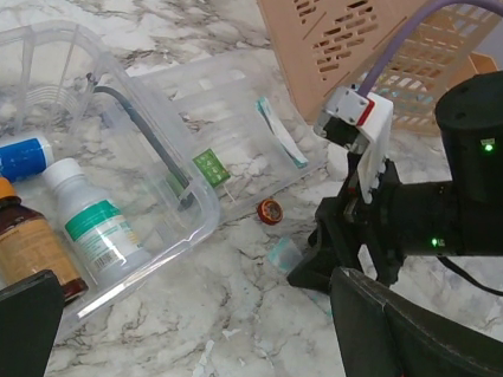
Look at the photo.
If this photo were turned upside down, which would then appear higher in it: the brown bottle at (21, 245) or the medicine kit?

the brown bottle

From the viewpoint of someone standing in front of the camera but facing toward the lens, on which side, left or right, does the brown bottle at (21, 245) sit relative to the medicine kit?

right

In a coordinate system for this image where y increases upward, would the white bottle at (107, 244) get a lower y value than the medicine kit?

yes

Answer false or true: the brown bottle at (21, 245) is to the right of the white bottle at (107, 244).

false

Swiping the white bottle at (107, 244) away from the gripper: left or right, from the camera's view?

left

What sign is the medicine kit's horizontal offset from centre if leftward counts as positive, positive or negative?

positive

